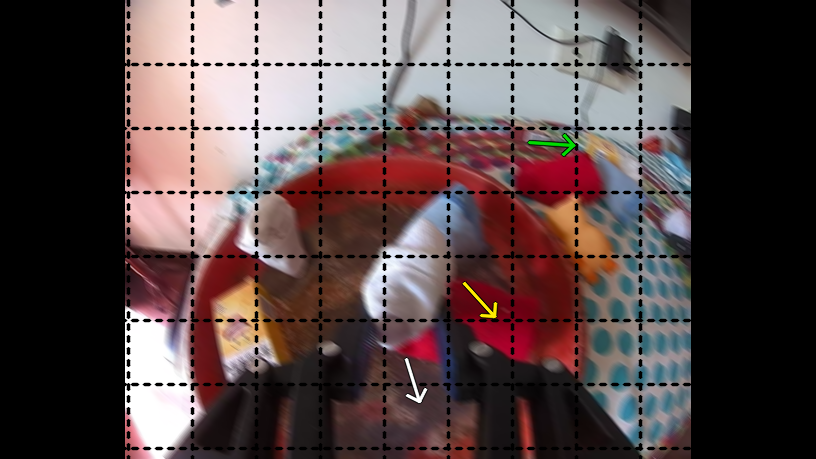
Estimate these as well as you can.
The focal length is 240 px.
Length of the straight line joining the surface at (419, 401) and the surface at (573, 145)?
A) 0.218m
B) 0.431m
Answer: B
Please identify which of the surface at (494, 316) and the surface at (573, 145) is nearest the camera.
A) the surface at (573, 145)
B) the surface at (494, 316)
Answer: B
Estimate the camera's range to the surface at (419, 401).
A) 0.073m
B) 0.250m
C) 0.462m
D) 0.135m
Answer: D
